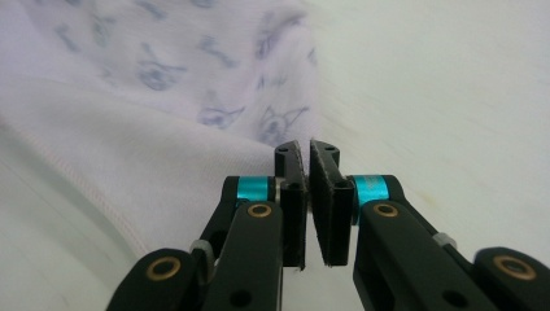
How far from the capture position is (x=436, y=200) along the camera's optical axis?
157 mm

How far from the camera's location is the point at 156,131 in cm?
17.1

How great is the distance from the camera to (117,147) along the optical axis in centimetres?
16.9

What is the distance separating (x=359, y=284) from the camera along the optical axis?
0.07 m

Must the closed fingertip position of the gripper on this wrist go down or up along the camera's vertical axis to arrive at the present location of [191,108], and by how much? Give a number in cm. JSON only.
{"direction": "up", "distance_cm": 3.9}

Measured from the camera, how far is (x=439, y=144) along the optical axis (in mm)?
179

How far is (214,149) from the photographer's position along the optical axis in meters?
0.17

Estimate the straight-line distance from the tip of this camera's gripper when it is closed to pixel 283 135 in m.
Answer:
0.07

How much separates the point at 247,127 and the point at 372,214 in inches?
5.02

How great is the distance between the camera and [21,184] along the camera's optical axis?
16.6 cm

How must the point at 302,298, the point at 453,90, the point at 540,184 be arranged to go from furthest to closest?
the point at 453,90
the point at 540,184
the point at 302,298

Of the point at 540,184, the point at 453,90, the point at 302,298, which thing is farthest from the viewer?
the point at 453,90

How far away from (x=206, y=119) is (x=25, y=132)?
115 millimetres

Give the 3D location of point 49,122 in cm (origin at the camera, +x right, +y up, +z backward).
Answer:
(-14.3, 2.1, -17.8)

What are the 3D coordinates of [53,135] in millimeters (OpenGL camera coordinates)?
(-138, 12, -174)

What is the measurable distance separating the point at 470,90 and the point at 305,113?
0.421 feet

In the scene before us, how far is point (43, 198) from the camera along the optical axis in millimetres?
161

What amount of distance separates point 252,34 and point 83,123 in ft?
0.45

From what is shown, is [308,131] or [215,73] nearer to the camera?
[308,131]

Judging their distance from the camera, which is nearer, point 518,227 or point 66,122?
point 518,227

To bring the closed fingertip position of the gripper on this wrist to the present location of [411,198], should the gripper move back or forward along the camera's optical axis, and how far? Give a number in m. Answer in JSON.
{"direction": "forward", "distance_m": 0.046}

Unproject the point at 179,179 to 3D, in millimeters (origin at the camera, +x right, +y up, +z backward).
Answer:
(-54, -14, -161)

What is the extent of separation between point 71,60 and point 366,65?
0.749ft

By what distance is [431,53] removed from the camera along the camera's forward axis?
0.754 feet

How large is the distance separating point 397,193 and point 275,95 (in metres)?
0.13

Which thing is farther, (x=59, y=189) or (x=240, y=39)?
(x=240, y=39)

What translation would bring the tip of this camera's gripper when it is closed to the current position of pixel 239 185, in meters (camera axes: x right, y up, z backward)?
(-0.020, -0.003, 0.026)
